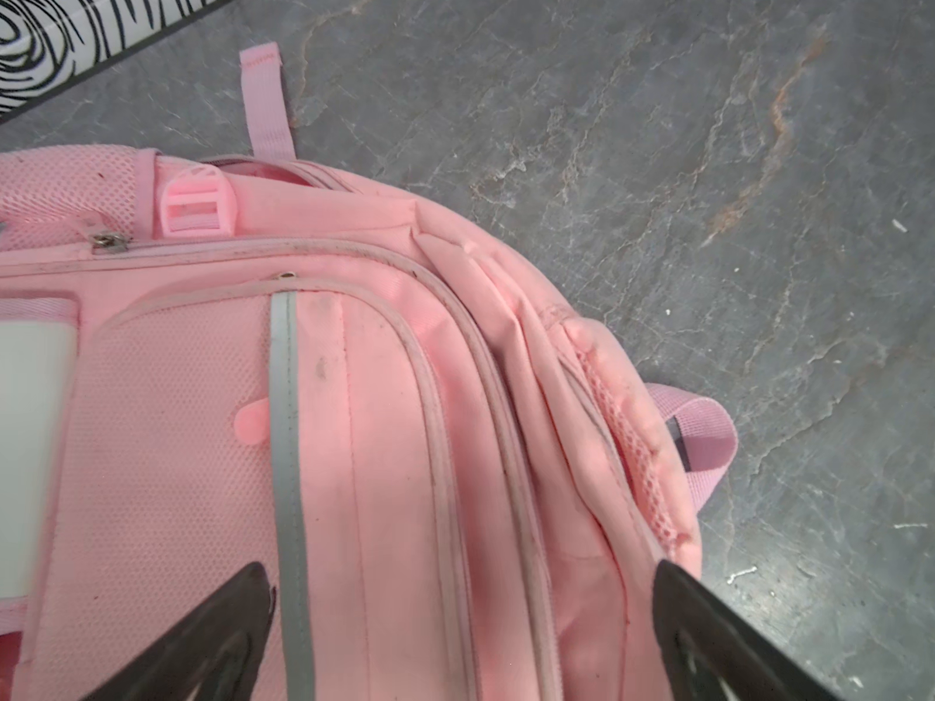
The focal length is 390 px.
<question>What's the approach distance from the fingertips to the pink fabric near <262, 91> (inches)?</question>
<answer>9.5 inches from the fingertips.</answer>
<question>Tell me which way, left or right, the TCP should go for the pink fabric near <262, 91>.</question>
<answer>Confirmed: left.</answer>
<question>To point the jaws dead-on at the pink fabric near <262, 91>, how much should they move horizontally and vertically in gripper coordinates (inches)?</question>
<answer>Shift 5.0 inches to the left and 4.7 inches up.</answer>
